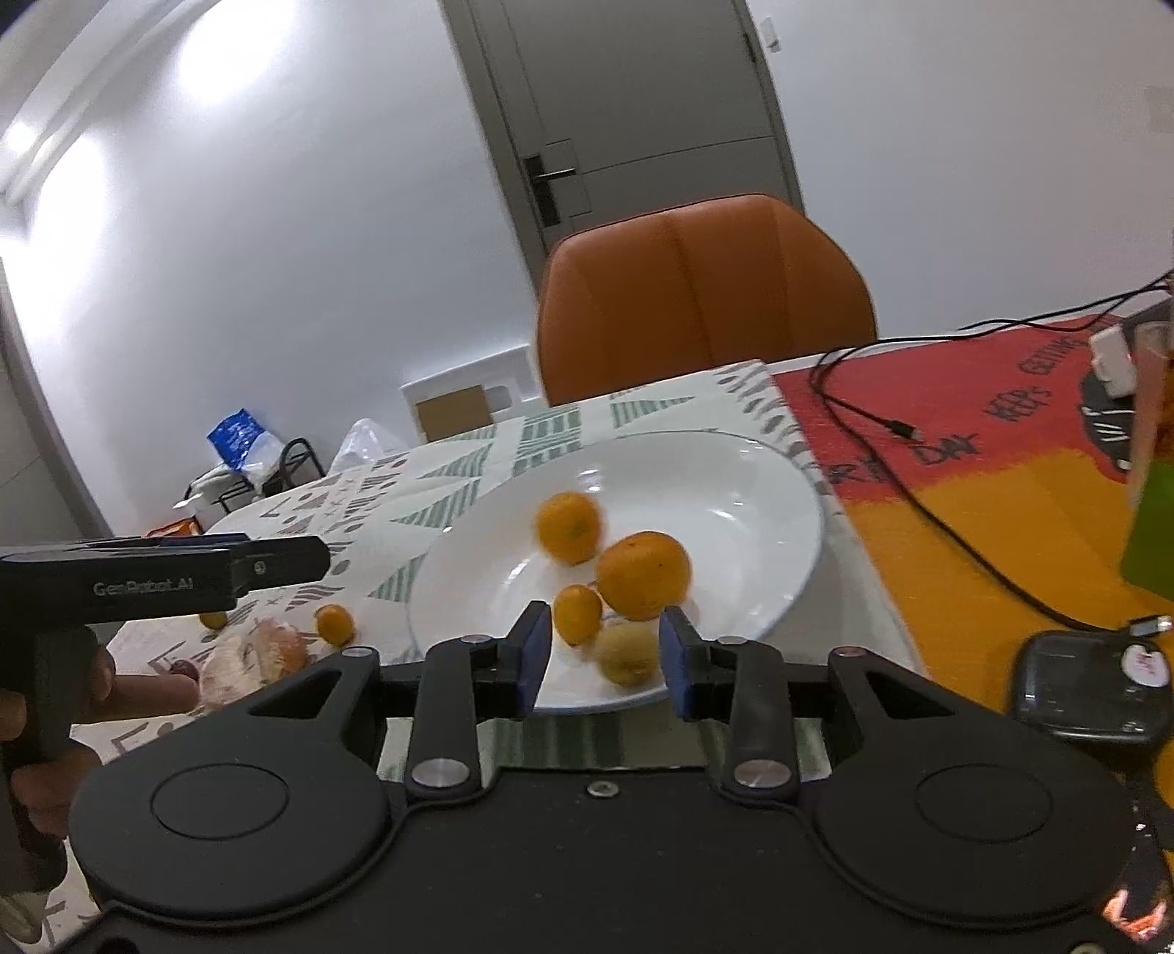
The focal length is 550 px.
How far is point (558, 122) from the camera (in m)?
1.364
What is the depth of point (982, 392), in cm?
35.2
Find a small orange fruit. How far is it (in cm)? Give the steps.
Location: (569, 525)
Endpoints: (554, 496), (586, 560)
Apparent size = sqrt((586 - 554)^2 + (560 - 496)^2) = 72 px
Actual size: about 3.9 cm
Distance from the camera = focal length * actual size / apparent size = 550 * 3.9 / 72 = 29.8 cm
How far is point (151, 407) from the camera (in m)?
1.776
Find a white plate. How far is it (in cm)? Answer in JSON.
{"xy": [743, 511], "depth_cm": 27.7}
